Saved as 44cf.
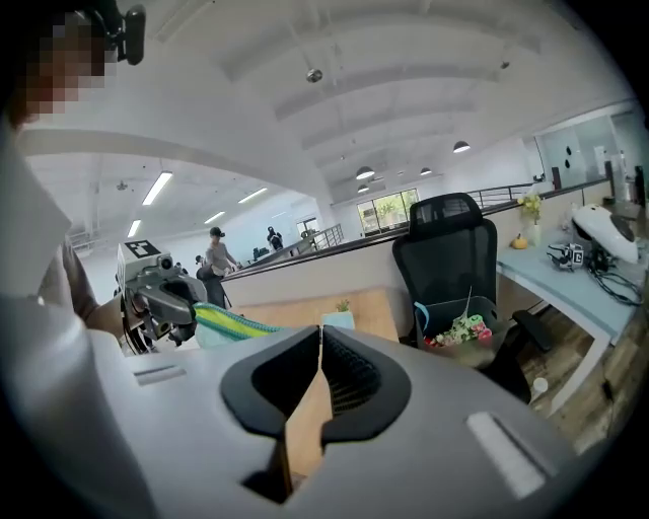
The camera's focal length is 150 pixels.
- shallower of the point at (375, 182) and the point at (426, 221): The point at (426, 221)
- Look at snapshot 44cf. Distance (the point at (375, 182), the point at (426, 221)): 630 cm
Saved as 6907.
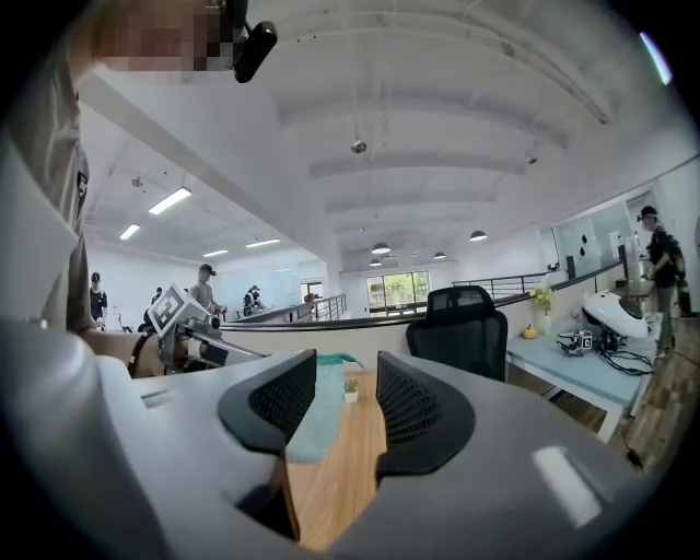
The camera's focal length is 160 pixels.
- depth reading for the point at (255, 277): 556 cm
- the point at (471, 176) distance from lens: 329 cm
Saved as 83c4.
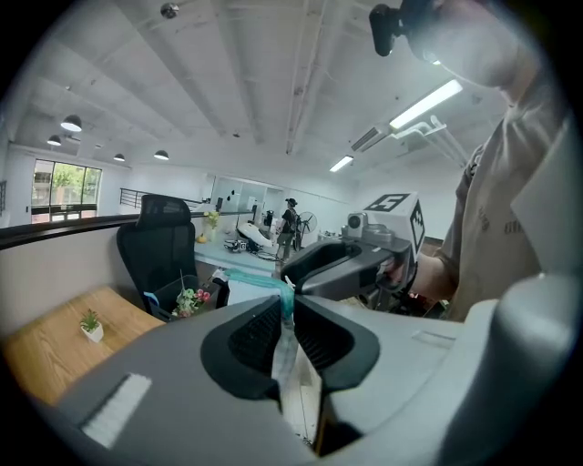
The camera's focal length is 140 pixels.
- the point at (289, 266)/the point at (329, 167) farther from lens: The point at (329, 167)
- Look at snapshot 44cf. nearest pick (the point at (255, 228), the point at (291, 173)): The point at (291, 173)
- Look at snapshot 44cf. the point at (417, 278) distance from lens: 67 cm
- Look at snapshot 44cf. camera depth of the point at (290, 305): 93 cm
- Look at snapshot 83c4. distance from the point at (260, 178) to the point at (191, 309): 489 cm
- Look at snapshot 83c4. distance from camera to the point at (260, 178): 486 cm
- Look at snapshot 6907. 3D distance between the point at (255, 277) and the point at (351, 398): 608 cm
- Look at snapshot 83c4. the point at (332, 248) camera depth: 17 cm
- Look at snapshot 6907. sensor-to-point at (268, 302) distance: 548 cm
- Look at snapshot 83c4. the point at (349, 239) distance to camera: 17 cm
